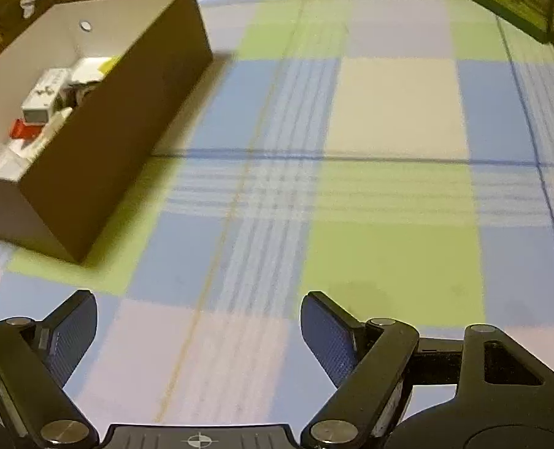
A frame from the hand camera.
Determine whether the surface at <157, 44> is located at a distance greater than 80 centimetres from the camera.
No.
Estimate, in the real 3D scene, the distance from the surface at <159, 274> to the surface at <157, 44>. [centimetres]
Roughly 24.6 centimetres.
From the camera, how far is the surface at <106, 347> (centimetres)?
Roughly 34.8 centimetres.
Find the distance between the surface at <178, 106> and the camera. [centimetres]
I'd estimate 52.6 centimetres.
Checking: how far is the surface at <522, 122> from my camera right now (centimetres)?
I'd estimate 43.6 centimetres.
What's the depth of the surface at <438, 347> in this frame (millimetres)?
Somewhere near 88 millimetres.
